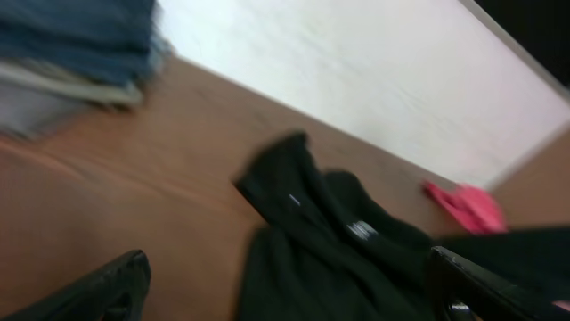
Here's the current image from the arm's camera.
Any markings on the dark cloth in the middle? It has a few small, pale, blurry marks.
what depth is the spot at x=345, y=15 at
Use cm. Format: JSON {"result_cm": 53.9}
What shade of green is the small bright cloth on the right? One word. Pink
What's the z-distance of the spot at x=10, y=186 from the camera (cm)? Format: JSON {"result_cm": 21.9}
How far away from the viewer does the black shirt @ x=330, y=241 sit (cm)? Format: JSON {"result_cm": 34.6}
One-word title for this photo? Laundry
